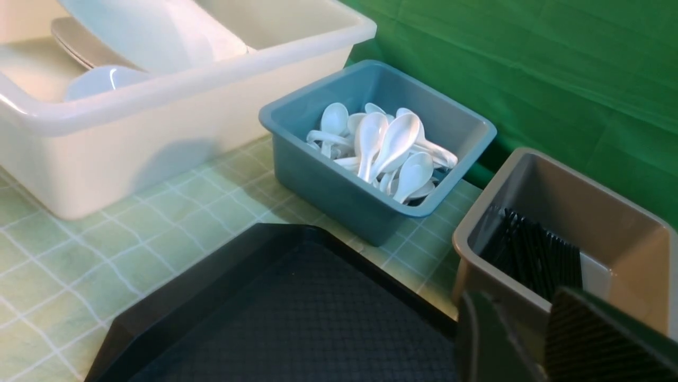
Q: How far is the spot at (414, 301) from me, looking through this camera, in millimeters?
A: 514 mm.
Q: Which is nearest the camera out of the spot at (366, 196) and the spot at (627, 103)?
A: The spot at (366, 196).
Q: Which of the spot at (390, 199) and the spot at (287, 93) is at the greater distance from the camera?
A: The spot at (287, 93).
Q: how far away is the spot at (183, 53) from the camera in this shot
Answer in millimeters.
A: 755 mm.
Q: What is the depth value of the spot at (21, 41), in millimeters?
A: 674 mm.
